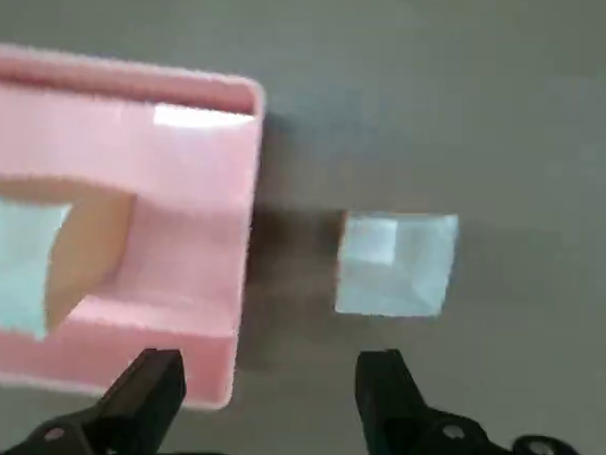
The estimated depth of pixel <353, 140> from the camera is 37 centimeters.
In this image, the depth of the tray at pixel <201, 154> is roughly 37 centimeters.
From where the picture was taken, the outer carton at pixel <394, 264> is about 27 centimeters away.
